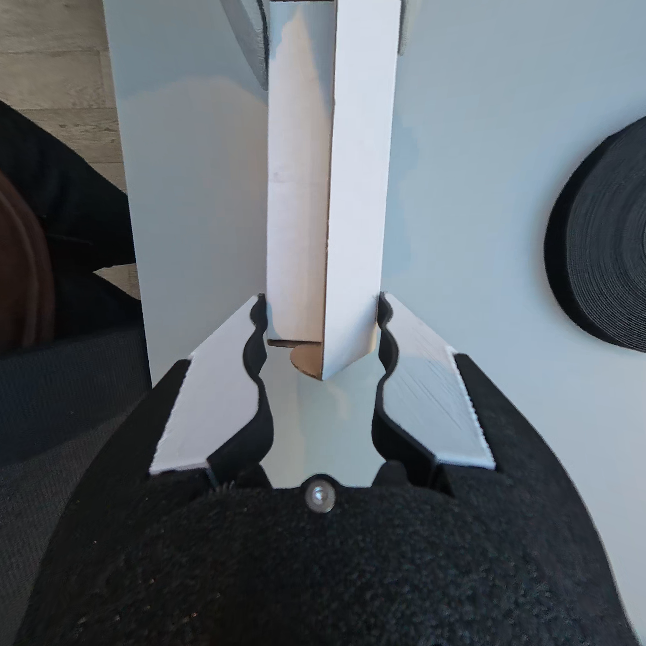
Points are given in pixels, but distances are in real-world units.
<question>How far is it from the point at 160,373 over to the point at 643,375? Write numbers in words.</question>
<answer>four hundred thirty-seven millimetres</answer>
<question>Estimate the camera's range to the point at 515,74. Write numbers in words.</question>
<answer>two hundred six millimetres</answer>
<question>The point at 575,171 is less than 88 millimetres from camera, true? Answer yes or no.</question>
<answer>no</answer>
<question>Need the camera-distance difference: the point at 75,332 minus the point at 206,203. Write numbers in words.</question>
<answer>fifty-one millimetres</answer>
